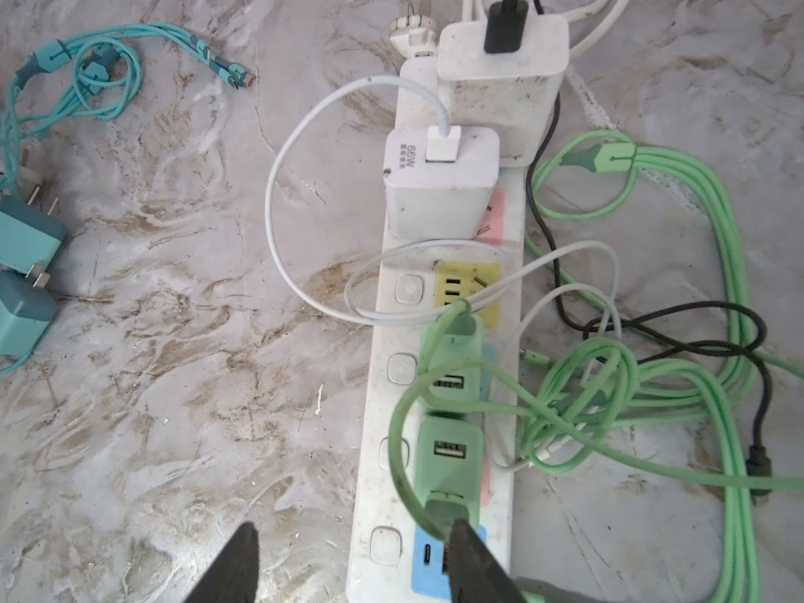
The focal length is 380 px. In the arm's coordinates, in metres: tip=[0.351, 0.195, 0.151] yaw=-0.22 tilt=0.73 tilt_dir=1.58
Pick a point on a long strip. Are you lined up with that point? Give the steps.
Long strip: at (382, 500)
Spot straight below the gripper: (396, 485)
Gap right in the image: about -0.007 m
Gap up in the image: about -0.008 m
Image right, in the arm's axes = (cos(yaw), sin(yaw)) = (cos(-0.22), sin(-0.22)) = (0.976, -0.218)
Image up, in the arm's axes = (-sin(yaw), cos(yaw)) = (0.218, 0.976)
Move = gap right * image right + gap up * image up = -0.007 * (0.976, -0.218) + (-0.008) * (0.218, 0.976) = (-0.009, -0.006) m
Target = tip + move = (0.351, 0.195) + (-0.009, -0.006) = (0.342, 0.189) m
Distance to move = sqrt((-0.009)^2 + (-0.006)^2) = 0.011 m
Lined up (within 0.02 m)? 0.011 < 0.02, so yes
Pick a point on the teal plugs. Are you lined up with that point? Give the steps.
Teal plugs: at (20, 238)
Spot straight below the gripper: (396, 485)
Gap right in the image: about -0.270 m
Gap up in the image: about 0.150 m
Image right, in the arm's axes = (cos(yaw), sin(yaw)) = (cos(-0.22), sin(-0.22)) = (0.976, -0.218)
Image up, in the arm's axes = (-sin(yaw), cos(yaw)) = (0.218, 0.976)
Move = gap right * image right + gap up * image up = -0.270 * (0.976, -0.218) + 0.150 * (0.218, 0.976) = (-0.231, 0.205) m
Target = tip + move = (0.351, 0.195) + (-0.231, 0.205) = (0.120, 0.400) m
Distance to move = sqrt((-0.231)^2 + 0.205^2) = 0.309 m
Lined up (within 0.02 m)? 0.309 >= 0.02, so no
